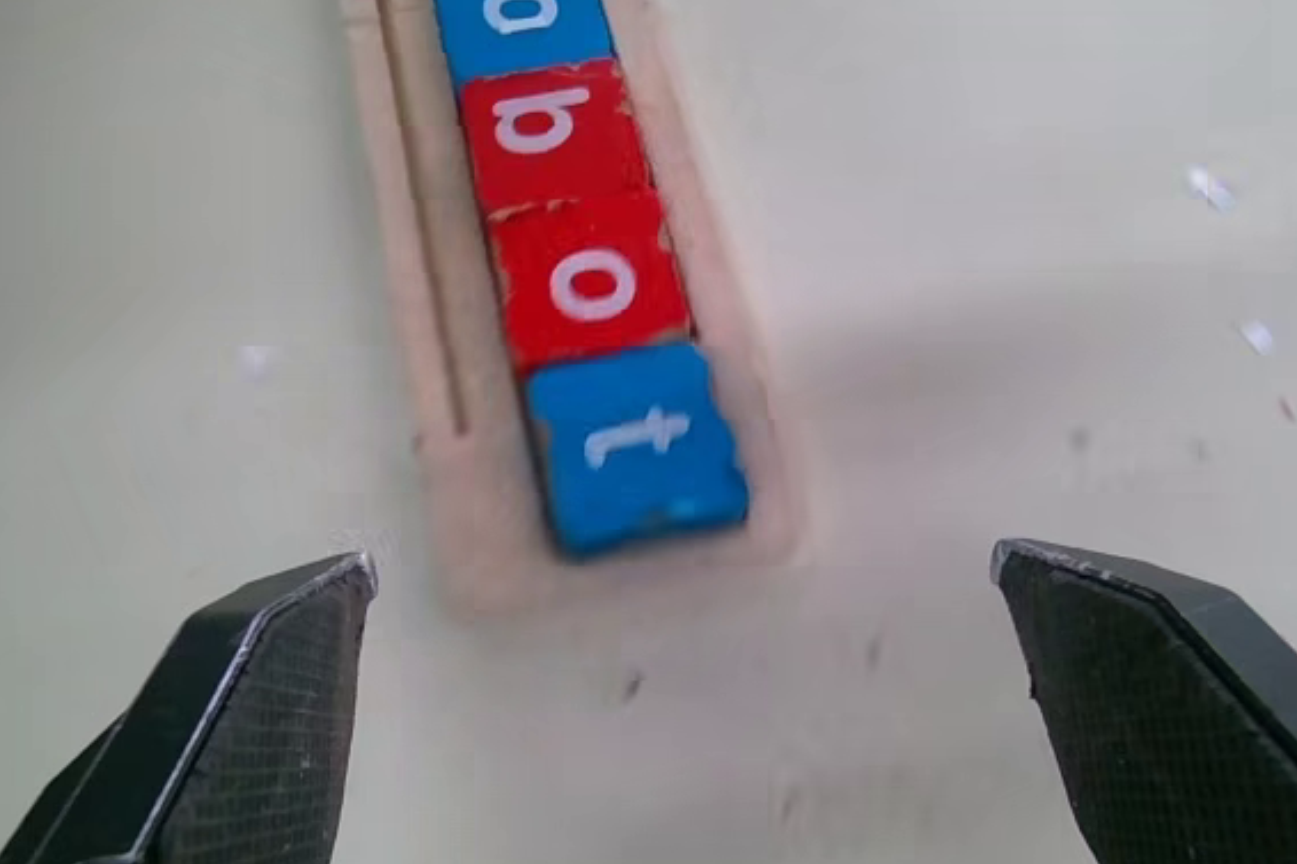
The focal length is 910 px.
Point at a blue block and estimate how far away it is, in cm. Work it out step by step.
Pixel: (633, 438)
Edges: (544, 467), (727, 426)
Apparent size = √((727 - 544)² + (467 - 426)²) = 188 px
True size ≈ 3.1 cm
Distance = focal length · true size / apparent size = 910 · 3.1 / 188 = 15.0 cm
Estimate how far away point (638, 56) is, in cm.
18.2
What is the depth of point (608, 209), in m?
0.16
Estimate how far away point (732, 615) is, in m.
0.15
